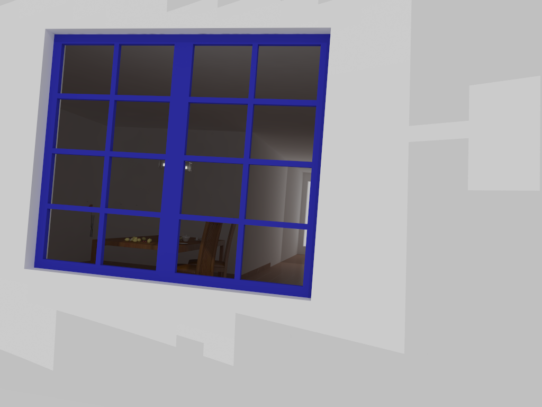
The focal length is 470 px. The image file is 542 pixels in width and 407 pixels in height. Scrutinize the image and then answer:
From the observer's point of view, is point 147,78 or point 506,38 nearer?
point 506,38

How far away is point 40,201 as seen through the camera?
9.38 ft

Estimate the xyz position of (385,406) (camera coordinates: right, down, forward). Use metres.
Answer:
(0.57, 1.01, 2.34)

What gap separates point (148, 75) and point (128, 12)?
7.54ft

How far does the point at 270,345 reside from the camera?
8.08 feet

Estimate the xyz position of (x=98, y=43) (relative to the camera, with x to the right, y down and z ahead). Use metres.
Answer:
(-1.04, -0.96, 2.82)

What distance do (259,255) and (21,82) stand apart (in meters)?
6.59

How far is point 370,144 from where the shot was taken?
240 centimetres

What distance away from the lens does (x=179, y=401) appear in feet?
8.36

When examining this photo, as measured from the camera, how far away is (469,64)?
2.32m

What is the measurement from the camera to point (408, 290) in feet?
7.67

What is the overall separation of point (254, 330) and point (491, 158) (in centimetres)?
148

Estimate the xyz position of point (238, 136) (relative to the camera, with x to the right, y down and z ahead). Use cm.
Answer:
(-55, -112, 795)

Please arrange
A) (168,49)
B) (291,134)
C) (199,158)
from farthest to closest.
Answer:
(291,134) → (168,49) → (199,158)

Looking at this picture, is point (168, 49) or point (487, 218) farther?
point (168, 49)

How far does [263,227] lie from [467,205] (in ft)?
23.3

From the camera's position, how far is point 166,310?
2.58 meters

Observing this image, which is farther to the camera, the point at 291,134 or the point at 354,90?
the point at 291,134

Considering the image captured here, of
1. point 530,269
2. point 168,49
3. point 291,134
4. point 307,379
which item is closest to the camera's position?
point 530,269

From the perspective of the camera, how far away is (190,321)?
2553mm

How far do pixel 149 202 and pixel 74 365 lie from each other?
571 cm

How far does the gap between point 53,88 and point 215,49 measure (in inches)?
60.2

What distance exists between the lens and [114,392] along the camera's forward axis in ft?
8.61
